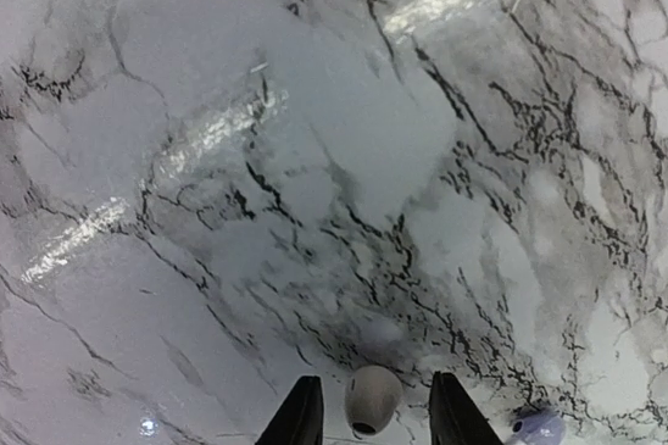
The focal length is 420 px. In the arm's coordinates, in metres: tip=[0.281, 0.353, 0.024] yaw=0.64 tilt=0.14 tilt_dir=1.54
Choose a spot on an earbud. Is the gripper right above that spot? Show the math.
Earbud: pixel (374, 390)
Where the gripper would land: (378, 394)
Gap right in the image ≈ -0.001 m
Gap up in the image ≈ -0.001 m
Image right, in the arm's axes = (cos(yaw), sin(yaw)) = (cos(0.64), sin(0.64)) = (0.802, 0.597)
Image up, in the arm's axes = (-sin(yaw), cos(yaw)) = (-0.597, 0.802)
Move = gap right × image right + gap up × image up = -0.001 × (0.802, 0.597) + (-0.001) × (-0.597, 0.802) = (0.000, -0.001) m
Goal = tip + move = (0.281, 0.353) + (0.000, -0.001) = (0.281, 0.352) m
Distance to move = √(0.000² + (-0.001)²) = 0.001 m
Lined up (within 0.02 m)? 0.001 < 0.02, so yes
